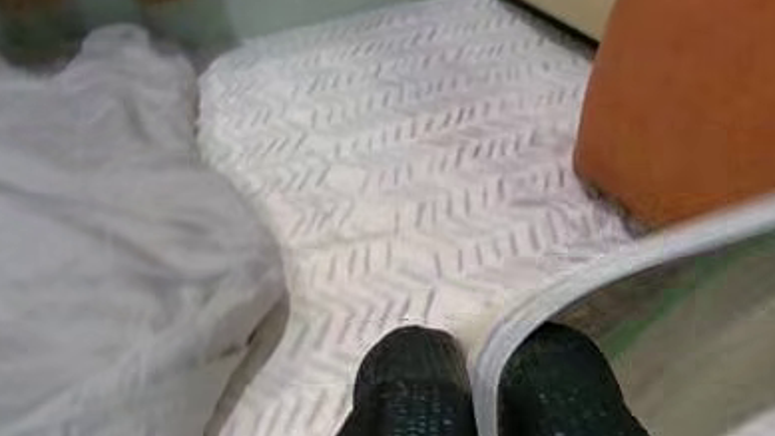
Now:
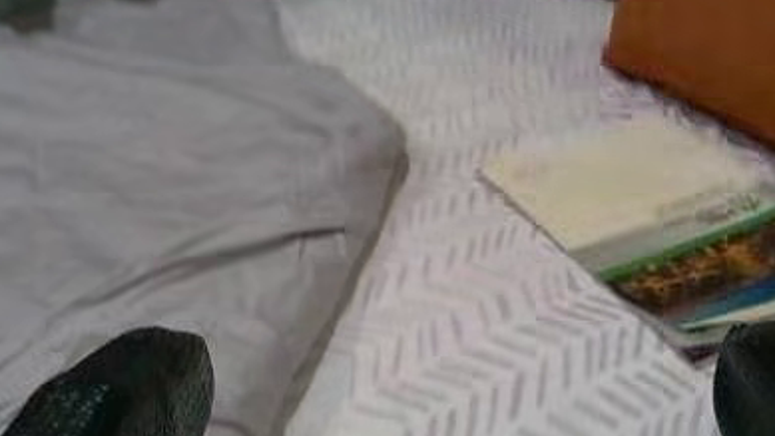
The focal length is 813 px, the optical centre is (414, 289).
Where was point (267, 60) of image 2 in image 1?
[153, 163]
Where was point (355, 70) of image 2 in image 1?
[266, 172]
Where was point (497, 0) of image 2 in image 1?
[465, 70]
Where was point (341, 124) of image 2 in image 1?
[199, 274]
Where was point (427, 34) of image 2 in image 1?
[367, 119]
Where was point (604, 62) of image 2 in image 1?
[572, 171]
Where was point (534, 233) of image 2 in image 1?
out of view
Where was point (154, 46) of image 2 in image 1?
[32, 138]
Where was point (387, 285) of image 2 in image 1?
out of view
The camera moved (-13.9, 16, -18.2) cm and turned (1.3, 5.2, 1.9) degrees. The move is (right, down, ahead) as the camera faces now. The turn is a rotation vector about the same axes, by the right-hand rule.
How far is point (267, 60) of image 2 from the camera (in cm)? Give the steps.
Match in image 1: (153, 163)
Lens distortion: small
With the camera's turn undone = (153, 163) rotated by (-1.3, -5.2, -1.9) degrees = (66, 188)
Parallax in x = 66 - 267 = -201 px
Pixels from centre = 66 - 414 = -348 px
Depth = (focal length · move right - pixels from centre · move ahead) / parallax = (813 · (-13.9) - (-348) · (-18.2)) / (-201) = (-11300.7 - 6333.6) / (-201) = -17634.3 / (-201) = 87.7 cm
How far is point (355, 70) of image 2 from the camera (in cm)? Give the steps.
Match in image 1: (266, 172)
Lens distortion: small
With the camera's turn undone = (266, 172) rotated by (-1.3, -5.2, -1.9) degrees = (185, 195)
Parallax in x = 185 - 355 = -170 px
Pixels from centre = 185 - 414 = -229 px
Depth = (focal length · move right - pixels from centre · move ahead) / parallax = (813 · (-13.9) - (-229) · (-18.2)) / (-170) = (-11300.7 - 4167.8) / (-170) = -15468.5 / (-170) = 91.0 cm
